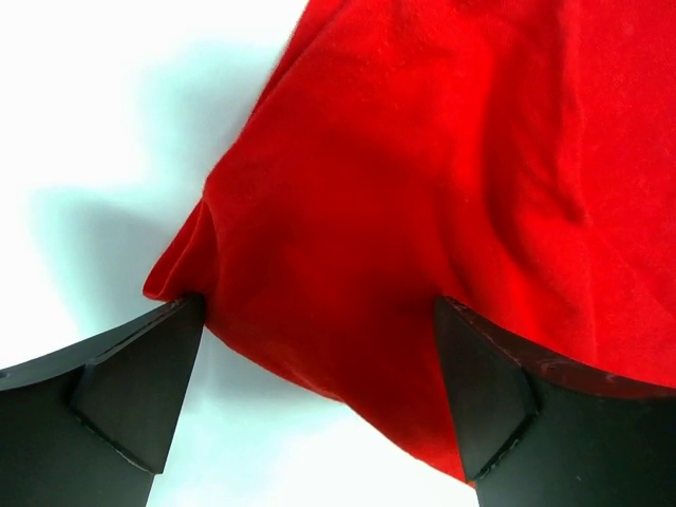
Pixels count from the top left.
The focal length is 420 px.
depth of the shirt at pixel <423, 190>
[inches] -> Its depth is about 5.2 in.
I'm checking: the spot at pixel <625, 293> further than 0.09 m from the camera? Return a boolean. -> true
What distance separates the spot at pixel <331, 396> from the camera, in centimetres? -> About 15.3 cm from the camera.
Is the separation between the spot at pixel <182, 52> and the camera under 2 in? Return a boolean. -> false
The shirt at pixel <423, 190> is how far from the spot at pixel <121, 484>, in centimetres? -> Estimated: 11.3 cm.
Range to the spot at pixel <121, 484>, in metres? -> 0.096 m or so.
